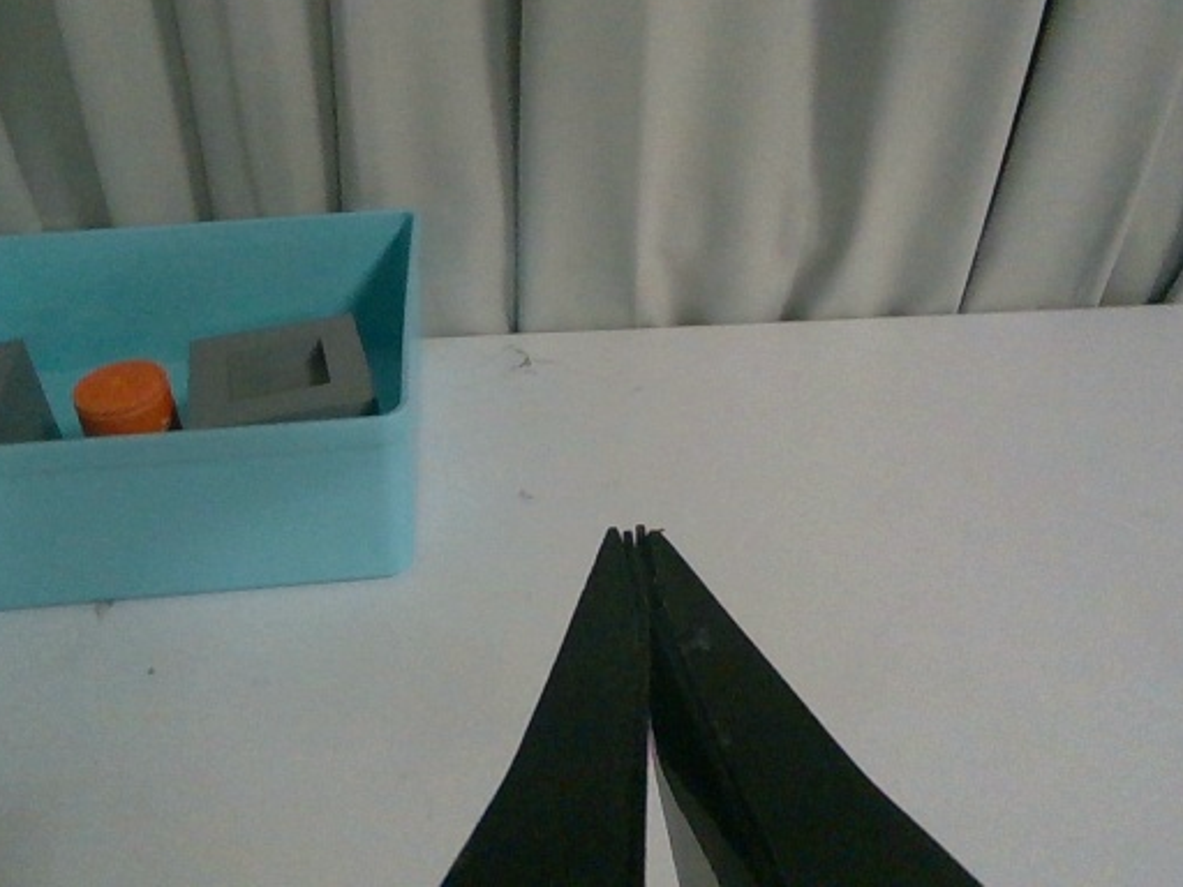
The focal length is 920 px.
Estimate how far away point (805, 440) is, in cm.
54.8
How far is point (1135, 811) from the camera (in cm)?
34.8
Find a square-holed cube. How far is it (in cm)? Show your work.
Position in the image: (283, 373)
Endpoints: (191, 378), (366, 364)
Size in pixels = √((366 - 191)² + (378 - 364)²) = 176 px
Real size ≈ 8.9 cm
Distance = focal length × real size / size in pixels = 920 × 8.9 / 176 = 46.5 cm
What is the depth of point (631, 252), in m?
0.621
